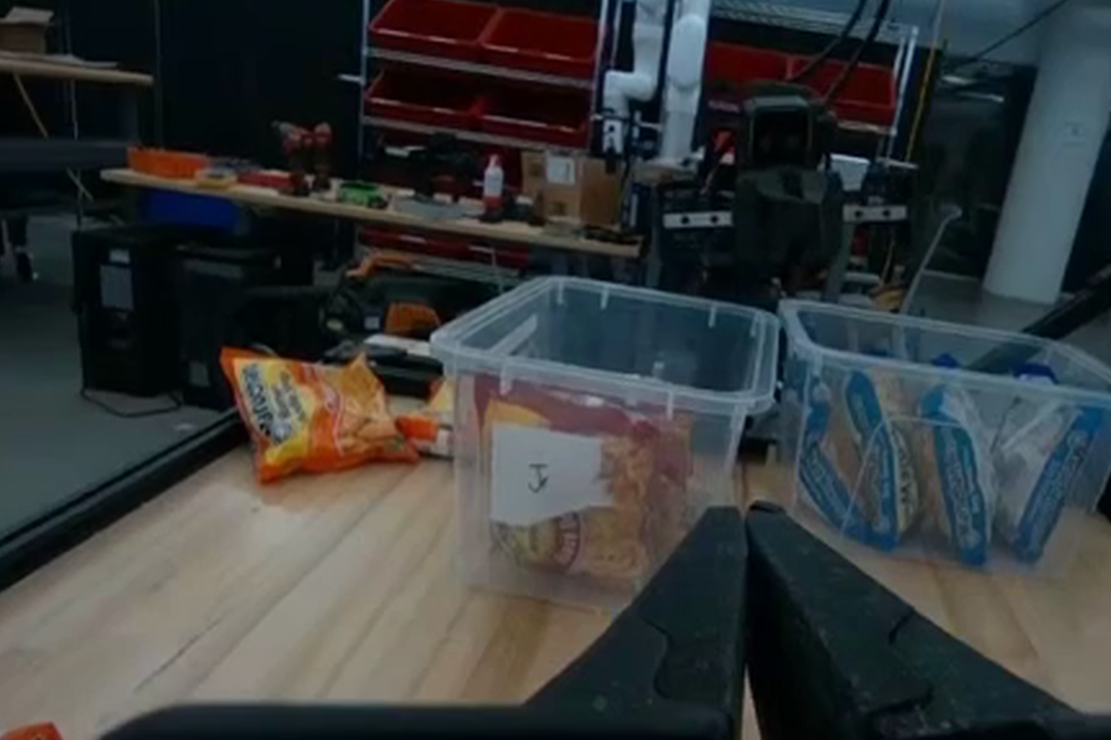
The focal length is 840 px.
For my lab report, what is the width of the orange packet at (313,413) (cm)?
Maybe 10.6 cm.

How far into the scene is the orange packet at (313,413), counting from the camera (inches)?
I'd estimate 24.7 in.

